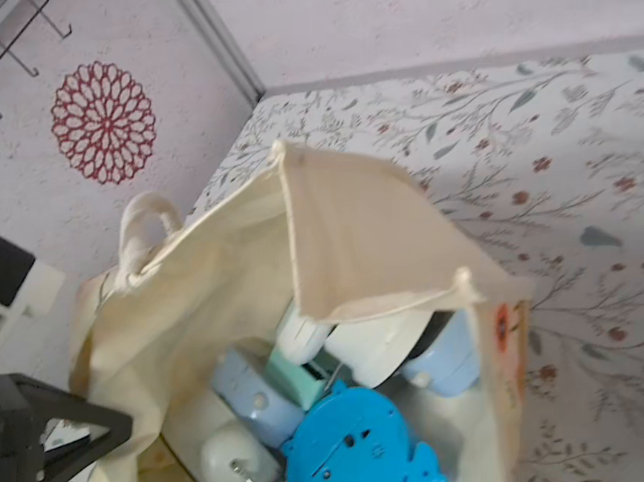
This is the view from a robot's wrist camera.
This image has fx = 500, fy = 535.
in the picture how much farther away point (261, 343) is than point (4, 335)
17.9 cm
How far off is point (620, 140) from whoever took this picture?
47.6 cm
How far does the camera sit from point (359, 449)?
36.0 cm
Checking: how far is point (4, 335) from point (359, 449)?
24.7 cm
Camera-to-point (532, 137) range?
52.3 cm
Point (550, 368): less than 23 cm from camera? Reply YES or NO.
NO
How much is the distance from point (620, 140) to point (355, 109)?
31.9 cm
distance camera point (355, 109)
69.6 cm
